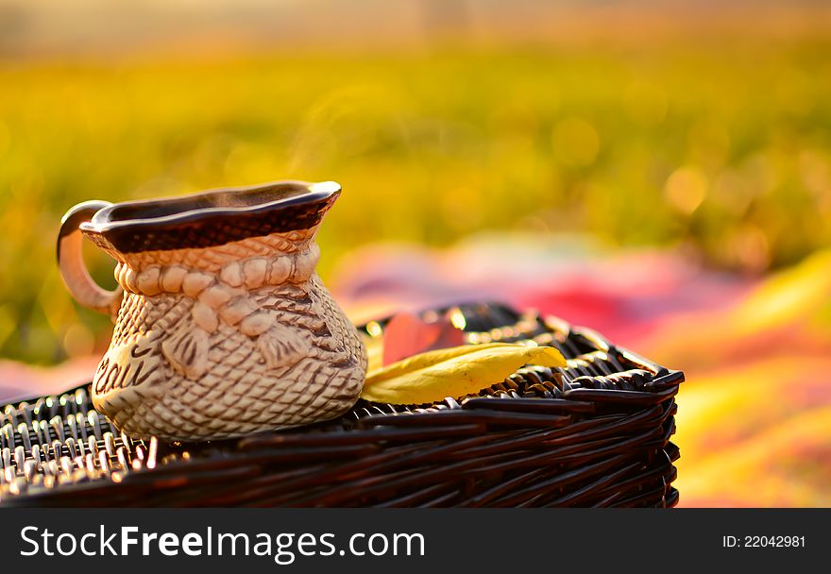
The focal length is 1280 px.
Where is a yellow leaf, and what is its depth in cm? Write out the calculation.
Position in the image: (453, 371)
Edge pixels: (363, 392), (559, 352)
Apparent size = √((559 - 363)² + (392 - 352)²) = 200 px
Physical size ≈ 8.2 cm
Depth = focal length × physical size / apparent size = 1280 × 8.2 / 200 = 52.5 cm
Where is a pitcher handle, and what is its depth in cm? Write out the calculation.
Position in the image: (77, 263)
Edge pixels: (71, 209), (98, 312)
Apparent size = √((98 - 71)² + (312 - 209)²) = 106 px
Physical size ≈ 4.5 cm
Depth = focal length × physical size / apparent size = 1280 × 4.5 / 106 = 54.3 cm
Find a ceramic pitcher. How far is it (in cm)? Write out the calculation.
Position in the image: (216, 312)
Edge pixels: (60, 229), (358, 391)
Apparent size = √((358 - 60)² + (391 - 229)²) = 339 px
Physical size ≈ 12.8 cm
Depth = focal length × physical size / apparent size = 1280 × 12.8 / 339 = 48.3 cm
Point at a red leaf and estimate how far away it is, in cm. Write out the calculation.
Position in the image: (417, 336)
Edge pixels: (383, 341), (462, 331)
Apparent size = √((462 - 383)² + (341 - 331)²) = 80 px
Physical size ≈ 3.6 cm
Depth = focal length × physical size / apparent size = 1280 × 3.6 / 80 = 57.6 cm
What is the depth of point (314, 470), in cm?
46.4
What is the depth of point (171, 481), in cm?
44.9
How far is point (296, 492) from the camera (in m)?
0.465
